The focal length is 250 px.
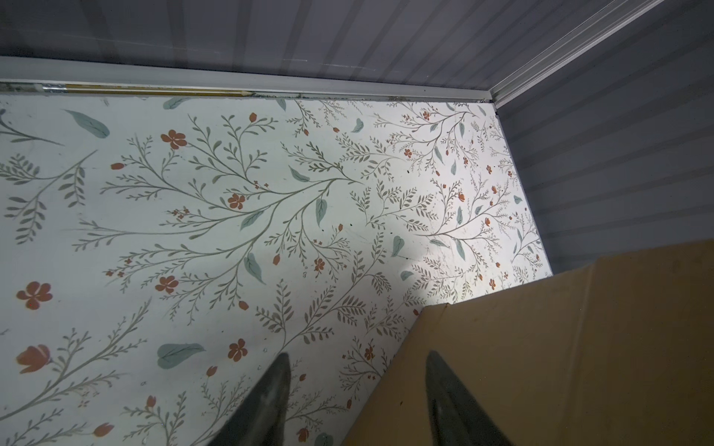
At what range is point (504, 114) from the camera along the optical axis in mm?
630

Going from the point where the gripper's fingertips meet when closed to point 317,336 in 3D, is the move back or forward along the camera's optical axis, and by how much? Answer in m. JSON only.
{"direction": "forward", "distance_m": 0.173}

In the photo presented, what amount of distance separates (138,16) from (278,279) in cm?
25.1

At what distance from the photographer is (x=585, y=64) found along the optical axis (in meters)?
0.493

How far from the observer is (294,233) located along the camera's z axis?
278 mm

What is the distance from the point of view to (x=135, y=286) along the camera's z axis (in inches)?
7.99

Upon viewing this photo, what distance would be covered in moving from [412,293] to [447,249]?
0.325ft

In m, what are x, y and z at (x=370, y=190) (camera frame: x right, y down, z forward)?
(0.018, -0.042, 0.344)

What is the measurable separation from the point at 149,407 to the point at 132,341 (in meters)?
0.048

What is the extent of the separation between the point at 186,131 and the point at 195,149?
1.8 centimetres

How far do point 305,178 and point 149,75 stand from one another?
176 millimetres

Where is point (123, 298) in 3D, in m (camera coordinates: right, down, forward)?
(-0.185, 0.056, 0.198)

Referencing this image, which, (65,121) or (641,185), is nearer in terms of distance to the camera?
(65,121)

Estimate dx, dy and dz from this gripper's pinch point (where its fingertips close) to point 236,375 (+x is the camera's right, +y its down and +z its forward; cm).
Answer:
(-10.8, 7.7, 13.1)

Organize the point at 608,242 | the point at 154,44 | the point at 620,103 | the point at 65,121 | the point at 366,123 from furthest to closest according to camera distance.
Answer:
1. the point at 608,242
2. the point at 620,103
3. the point at 366,123
4. the point at 154,44
5. the point at 65,121

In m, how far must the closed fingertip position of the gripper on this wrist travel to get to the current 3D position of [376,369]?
0.229

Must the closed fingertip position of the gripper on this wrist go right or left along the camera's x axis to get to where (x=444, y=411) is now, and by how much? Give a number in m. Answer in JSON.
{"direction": "right", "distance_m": 0.027}

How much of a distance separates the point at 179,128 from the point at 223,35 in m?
0.102

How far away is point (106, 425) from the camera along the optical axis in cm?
18.0

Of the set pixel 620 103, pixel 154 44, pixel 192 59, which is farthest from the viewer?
pixel 620 103

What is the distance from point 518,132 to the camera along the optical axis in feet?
2.004

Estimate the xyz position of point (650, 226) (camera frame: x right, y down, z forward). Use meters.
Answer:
(0.544, 0.005, 0.465)

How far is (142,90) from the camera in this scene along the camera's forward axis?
23.6 cm

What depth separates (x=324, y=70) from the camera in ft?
1.171

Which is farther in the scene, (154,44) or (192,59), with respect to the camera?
(192,59)

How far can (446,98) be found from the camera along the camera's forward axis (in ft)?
1.636
